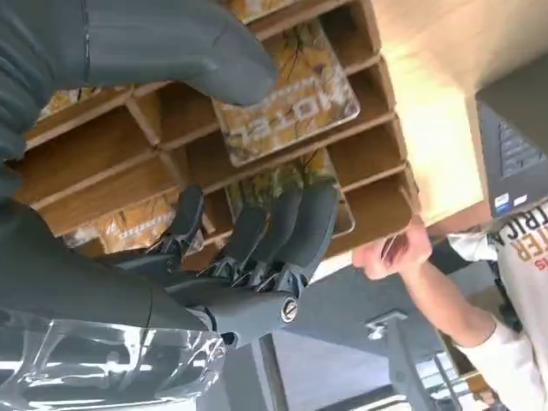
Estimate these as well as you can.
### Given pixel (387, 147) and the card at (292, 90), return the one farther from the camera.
pixel (387, 147)

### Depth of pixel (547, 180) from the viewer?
17.5 inches

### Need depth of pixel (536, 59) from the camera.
11.8 inches

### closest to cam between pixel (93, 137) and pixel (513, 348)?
pixel (93, 137)

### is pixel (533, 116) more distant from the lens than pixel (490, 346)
no

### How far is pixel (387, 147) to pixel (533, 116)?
6.3 inches

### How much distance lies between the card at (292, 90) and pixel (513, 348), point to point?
26.9 inches

